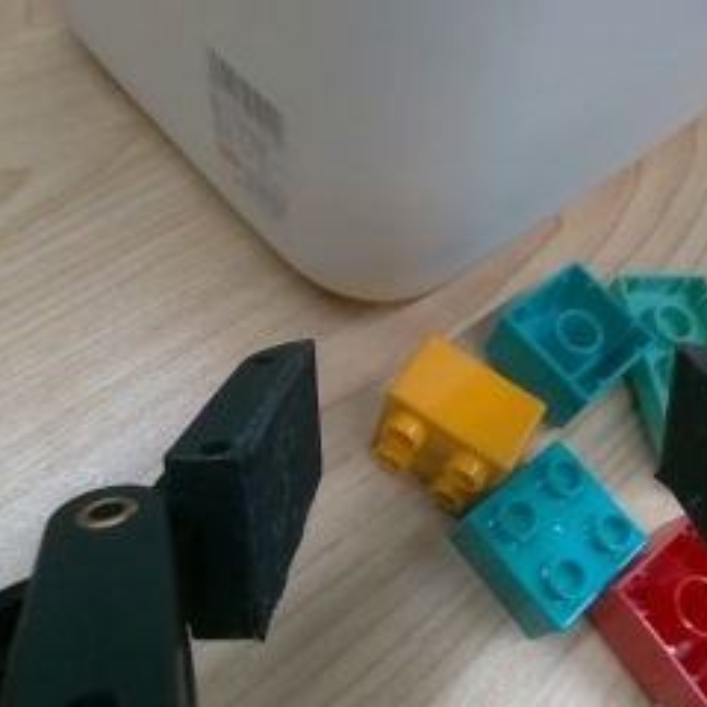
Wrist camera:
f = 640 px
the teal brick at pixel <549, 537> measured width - 0.034m
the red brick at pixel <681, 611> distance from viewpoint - 0.146m
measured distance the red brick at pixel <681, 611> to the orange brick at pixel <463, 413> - 0.068m
